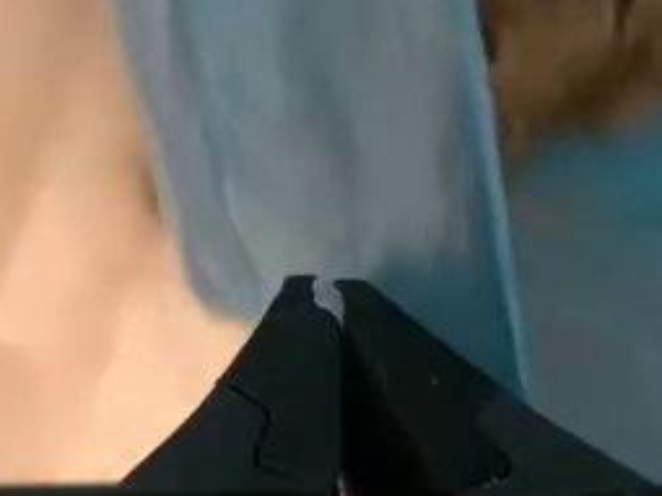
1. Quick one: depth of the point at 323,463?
Its depth is about 0.064 meters.
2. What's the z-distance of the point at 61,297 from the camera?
I'd estimate 0.286 meters.
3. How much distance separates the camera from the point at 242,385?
0.075 meters.
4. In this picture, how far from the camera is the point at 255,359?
I'd say 0.081 meters.
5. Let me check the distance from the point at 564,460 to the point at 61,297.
Close to 0.248 meters.
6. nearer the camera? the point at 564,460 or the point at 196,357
The point at 564,460, I think.
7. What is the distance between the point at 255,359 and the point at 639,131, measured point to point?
Roughly 0.247 meters.
